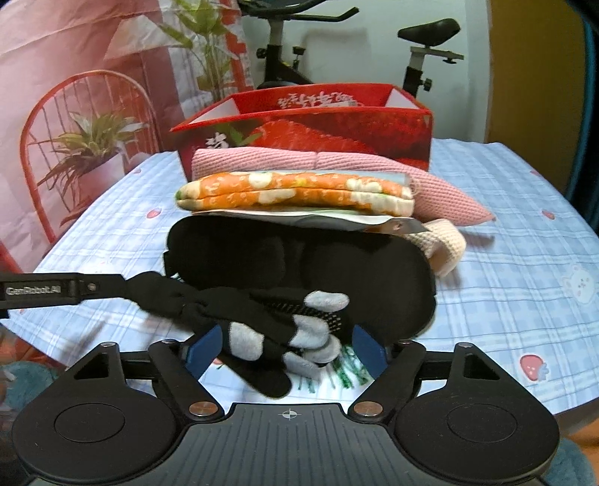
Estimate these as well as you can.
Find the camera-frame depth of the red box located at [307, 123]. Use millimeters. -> 266
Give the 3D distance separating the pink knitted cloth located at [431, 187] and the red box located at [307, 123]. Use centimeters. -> 14.0
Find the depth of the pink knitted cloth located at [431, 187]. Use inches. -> 9.1
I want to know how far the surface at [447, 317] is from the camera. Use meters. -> 0.198
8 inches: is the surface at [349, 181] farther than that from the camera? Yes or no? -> No.
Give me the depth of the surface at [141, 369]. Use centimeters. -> 7.8
